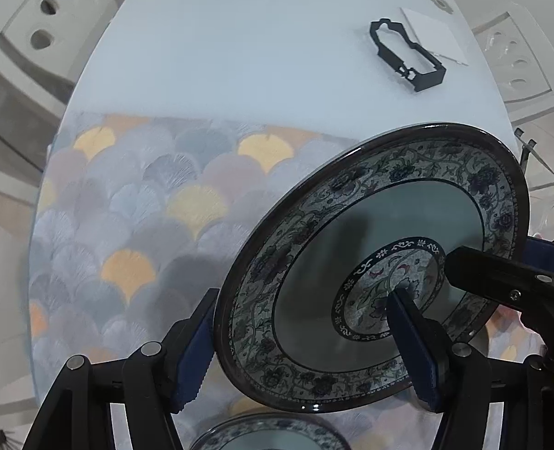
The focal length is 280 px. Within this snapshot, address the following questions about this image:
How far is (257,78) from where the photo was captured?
28.3cm

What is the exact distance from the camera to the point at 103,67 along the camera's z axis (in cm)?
25.3

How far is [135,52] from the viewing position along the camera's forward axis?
264mm

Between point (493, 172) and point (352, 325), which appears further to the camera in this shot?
point (352, 325)

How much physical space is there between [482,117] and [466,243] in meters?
0.400

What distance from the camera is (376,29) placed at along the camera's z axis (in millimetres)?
344

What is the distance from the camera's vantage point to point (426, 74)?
323mm

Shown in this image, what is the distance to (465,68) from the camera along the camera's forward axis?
1.264 feet

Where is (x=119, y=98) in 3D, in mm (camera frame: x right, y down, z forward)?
(-173, -134, 248)

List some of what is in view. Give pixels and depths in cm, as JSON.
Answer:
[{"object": "scallop-patterned mat", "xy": [139, 207], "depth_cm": 23.6}, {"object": "large blue-and-white patterned plate", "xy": [368, 266], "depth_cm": 11.1}, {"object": "white table", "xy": [245, 36], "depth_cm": 29.5}]

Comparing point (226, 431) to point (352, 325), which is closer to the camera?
point (352, 325)

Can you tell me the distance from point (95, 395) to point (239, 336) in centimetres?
6.2

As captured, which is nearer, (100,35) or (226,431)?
(226,431)

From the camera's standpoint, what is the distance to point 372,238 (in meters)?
0.105

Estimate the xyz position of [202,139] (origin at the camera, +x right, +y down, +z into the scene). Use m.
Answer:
(-0.072, -0.081, 0.257)

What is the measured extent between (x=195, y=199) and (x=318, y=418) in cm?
23.8

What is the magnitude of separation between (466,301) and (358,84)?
28.3cm

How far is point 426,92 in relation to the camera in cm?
33.9
